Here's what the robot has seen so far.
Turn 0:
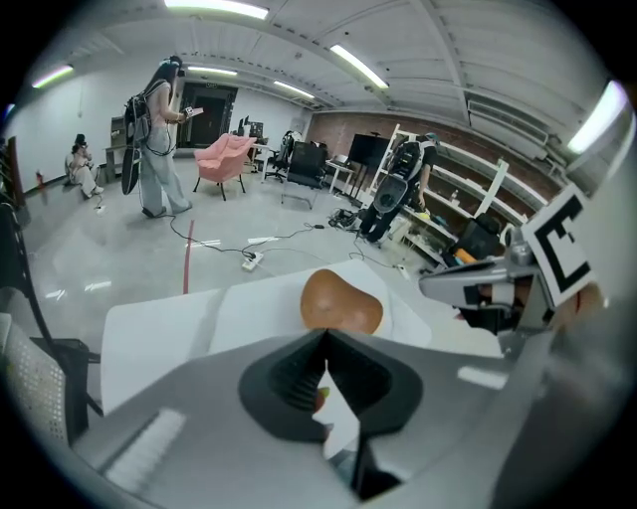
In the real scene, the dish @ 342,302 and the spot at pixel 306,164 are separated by 236 cm, point to point.
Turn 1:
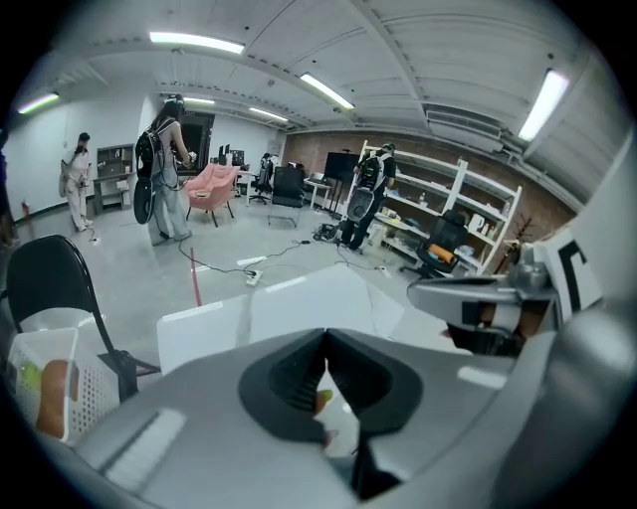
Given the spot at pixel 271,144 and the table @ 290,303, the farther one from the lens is the spot at pixel 271,144.
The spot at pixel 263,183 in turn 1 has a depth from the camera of 324 cm.
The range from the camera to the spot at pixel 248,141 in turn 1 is 439 cm.
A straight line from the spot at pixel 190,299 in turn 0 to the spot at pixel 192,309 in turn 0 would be 3 cm long.
